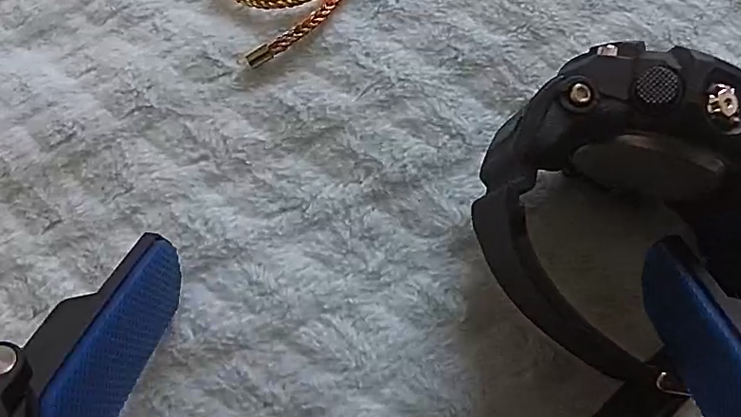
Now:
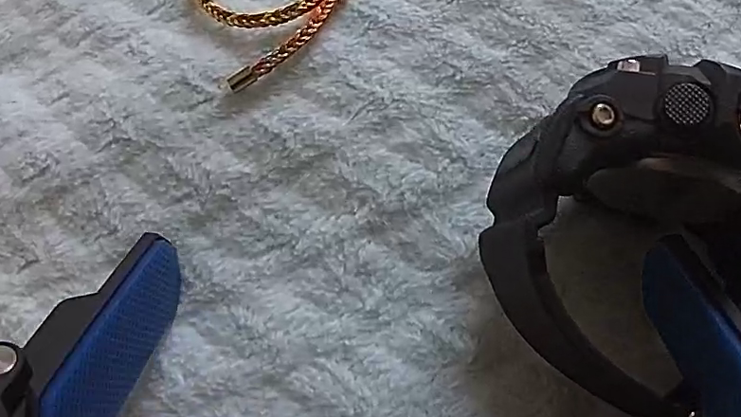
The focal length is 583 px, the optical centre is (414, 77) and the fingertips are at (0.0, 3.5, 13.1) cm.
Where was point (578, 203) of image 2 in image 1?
[566, 178]
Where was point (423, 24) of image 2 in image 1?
[429, 8]
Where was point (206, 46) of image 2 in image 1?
[226, 25]
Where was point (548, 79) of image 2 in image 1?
[544, 63]
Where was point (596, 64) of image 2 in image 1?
[590, 51]
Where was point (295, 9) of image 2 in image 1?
out of view
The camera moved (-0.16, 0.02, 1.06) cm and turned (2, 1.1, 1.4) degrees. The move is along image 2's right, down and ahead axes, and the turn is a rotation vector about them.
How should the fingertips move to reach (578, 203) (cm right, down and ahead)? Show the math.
In image 1: (566, 178)
Lens distortion: small
Corrected for the turn = (566, 178) rotated by (-2, -1.1, -1.4) degrees = (558, 195)
Disparity in x = 558 - 578 = -20 px
Pixels from centre = 558 - 414 = 144 px
Depth = (focal length × move right - pixels from centre × move ahead) / disparity = (583 × (-0.16) - 144 × 1.06) / (-20) = (-93.28 - 152.64) / (-20) = -245.92 / (-20) = 12.3 cm
Right of the camera ≈ 3.6 cm
Down from the camera ≈ 2.8 cm
From the fingertips = (right, down, depth) - fingertips = (3.6, 2.8, 12.3) - (0.0, 3.5, 13.1) = (3.6, -0.7, -0.8) cm
If I closed now, would that point be between the fingertips? maybe
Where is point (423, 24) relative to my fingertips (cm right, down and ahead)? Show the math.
In image 1: (429, 8)
Lens distortion: small
Corrected for the turn = (429, 8) rotated by (-2, -1.1, -1.4) degrees = (416, 28)
Disparity in x = 416 - 423 = -7 px, too small to triangulate
Depth by eye ≈ 14.5 cm
Right of the camera = (x - centre x) × depth / focal length = (423 - 414) × 14.5 / 583 = 0.2 cm
Down from the camera = (y - centre y) × depth / focal length = (24 - 77) × 14.5 / 583 = -1.3 cm
From the fingertips = (right, down, depth) - fingertips = (0.2, -1.3, 14.5) - (0.0, 3.5, 13.1) = (0.2, -4.8, 1.4) cm
If I closed now, would that point be between the fingertips? no
